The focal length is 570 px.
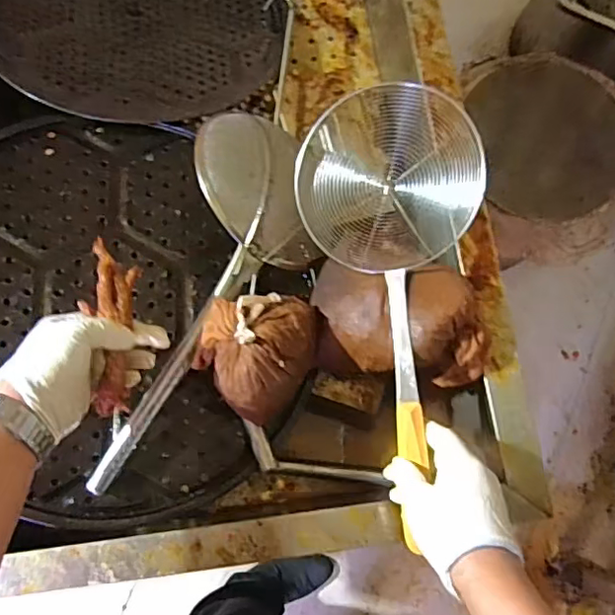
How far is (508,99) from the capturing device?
1.16 metres

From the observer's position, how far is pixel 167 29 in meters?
0.77

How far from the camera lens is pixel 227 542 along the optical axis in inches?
21.27

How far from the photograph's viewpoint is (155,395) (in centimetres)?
55.8

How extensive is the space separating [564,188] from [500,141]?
0.15 m

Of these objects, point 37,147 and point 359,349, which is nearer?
point 359,349

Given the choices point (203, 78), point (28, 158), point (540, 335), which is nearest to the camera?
point (28, 158)

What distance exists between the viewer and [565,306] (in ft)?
4.82

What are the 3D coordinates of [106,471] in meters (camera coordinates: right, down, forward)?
(-0.199, 0.162, 0.541)

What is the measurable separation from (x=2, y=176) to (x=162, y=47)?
269mm

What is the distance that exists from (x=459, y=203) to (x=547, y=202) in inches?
27.92

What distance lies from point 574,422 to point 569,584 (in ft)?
1.53

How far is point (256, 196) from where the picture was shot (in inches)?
22.71

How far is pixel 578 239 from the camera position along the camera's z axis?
116.7cm

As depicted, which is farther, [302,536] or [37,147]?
[37,147]

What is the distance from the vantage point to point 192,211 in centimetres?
66.5

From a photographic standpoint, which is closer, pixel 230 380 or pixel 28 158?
pixel 230 380

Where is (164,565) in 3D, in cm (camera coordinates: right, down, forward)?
(-13.9, 25.0, 52.9)

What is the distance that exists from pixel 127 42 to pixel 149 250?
0.965 feet

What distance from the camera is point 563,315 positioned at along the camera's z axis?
1.47 meters

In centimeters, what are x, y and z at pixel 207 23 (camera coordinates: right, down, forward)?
(-13.4, -37.3, 78.0)

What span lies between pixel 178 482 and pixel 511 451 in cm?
33.9

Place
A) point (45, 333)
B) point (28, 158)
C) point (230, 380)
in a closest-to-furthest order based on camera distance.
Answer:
point (45, 333) → point (230, 380) → point (28, 158)
